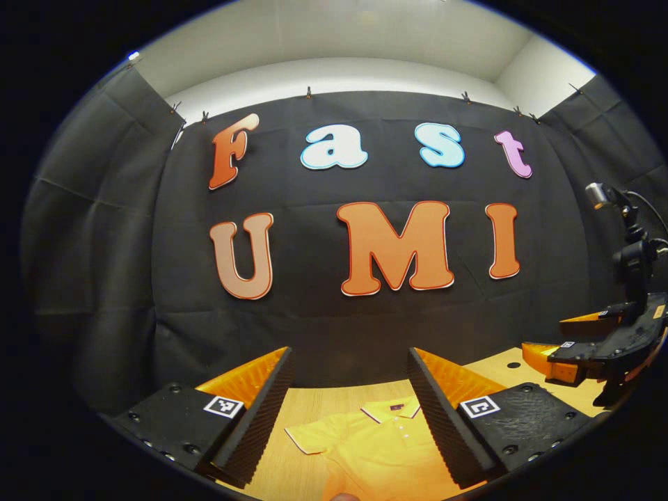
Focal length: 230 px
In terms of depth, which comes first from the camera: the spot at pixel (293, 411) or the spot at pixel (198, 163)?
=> spot at pixel (293, 411)
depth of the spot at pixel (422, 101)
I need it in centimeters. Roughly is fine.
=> 80
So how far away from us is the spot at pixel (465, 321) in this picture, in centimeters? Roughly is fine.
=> 68
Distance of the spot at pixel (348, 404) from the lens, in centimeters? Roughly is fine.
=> 55
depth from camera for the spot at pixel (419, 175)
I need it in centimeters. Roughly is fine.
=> 75
